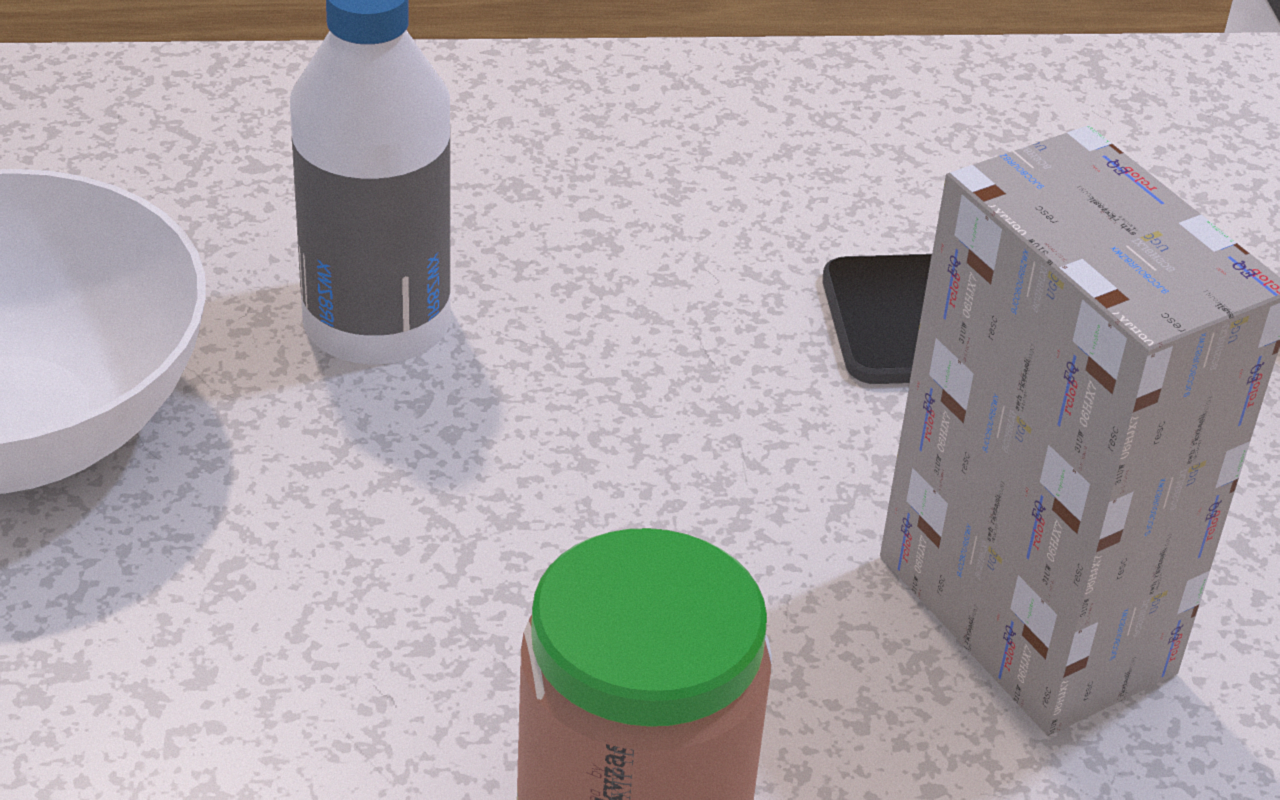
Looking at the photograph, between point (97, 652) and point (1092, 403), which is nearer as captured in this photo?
point (1092, 403)

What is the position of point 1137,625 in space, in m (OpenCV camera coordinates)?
(0.168, 0.076, 0.773)

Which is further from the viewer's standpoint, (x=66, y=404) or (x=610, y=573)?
(x=66, y=404)

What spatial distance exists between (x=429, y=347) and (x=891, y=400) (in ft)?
0.611

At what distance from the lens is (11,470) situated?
799 millimetres

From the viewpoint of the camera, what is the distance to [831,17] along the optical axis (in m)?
1.394

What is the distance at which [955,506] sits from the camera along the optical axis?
0.792 meters

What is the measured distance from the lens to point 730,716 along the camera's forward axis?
0.659 metres

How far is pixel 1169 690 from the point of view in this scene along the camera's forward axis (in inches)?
31.78

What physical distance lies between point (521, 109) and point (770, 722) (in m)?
0.375

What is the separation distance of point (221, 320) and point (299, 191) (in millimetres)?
81

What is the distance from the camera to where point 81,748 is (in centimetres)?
76.2

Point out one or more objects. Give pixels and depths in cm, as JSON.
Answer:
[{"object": "jar", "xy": [643, 673], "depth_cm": 64.6}, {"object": "box", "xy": [1075, 421], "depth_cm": 71.5}]

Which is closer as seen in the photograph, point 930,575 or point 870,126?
point 930,575

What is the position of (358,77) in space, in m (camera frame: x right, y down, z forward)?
(-0.103, -0.118, 0.839)

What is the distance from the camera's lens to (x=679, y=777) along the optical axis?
0.661 metres

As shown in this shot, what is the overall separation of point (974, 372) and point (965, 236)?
4.8 centimetres

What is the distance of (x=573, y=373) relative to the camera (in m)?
0.917
